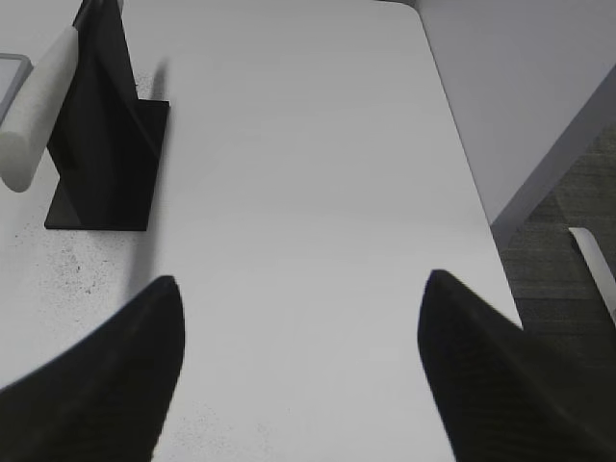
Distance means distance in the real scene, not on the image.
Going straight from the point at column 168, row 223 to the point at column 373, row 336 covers 19.2cm.
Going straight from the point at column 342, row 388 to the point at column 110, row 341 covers 27.6cm.
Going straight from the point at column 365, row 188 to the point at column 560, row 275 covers 124.7cm.
